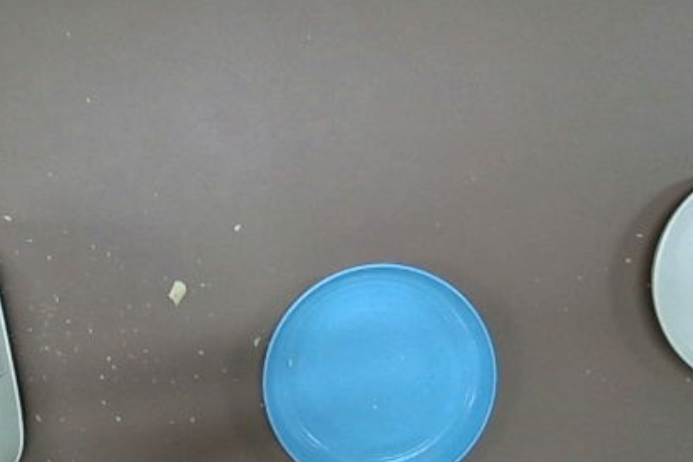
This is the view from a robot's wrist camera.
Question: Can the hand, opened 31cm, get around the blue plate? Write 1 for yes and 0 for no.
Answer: 1

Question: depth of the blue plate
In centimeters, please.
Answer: approximately 56.4cm

